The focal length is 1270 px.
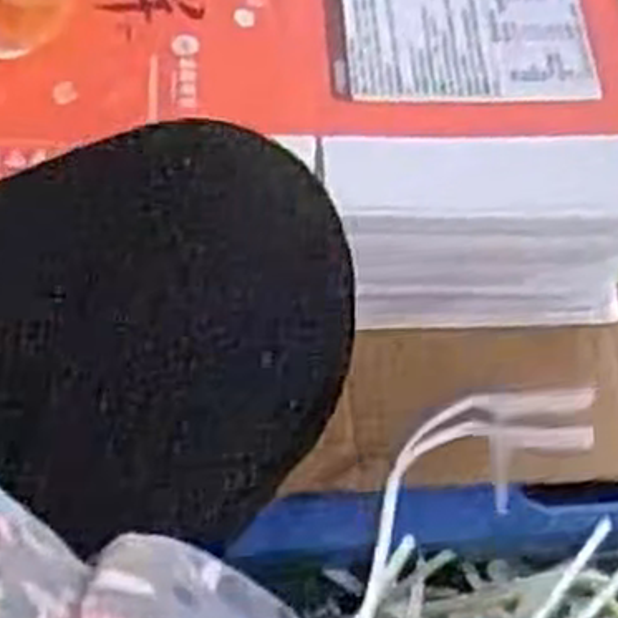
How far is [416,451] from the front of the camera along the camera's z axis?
649 millimetres

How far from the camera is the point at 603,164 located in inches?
25.44

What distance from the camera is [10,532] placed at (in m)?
0.326

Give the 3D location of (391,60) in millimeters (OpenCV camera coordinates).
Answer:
(45, -134, 676)

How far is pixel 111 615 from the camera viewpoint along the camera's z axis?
32.9 centimetres

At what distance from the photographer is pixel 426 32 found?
0.688 meters

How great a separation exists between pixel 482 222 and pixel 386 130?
7.2 cm

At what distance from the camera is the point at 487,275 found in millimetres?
679

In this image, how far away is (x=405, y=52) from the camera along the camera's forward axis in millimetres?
680

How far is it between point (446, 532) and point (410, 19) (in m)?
0.278

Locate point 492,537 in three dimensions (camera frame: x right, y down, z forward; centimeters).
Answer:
(9.7, 12.0, 68.4)

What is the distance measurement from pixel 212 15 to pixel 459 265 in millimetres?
192

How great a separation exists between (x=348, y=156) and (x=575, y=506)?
221 millimetres

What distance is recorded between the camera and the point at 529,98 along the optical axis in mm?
674

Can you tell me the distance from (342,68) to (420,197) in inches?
3.40

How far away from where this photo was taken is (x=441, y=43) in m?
0.684

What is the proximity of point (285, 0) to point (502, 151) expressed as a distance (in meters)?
0.150

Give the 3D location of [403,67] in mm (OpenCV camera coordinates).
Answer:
(51, -130, 673)
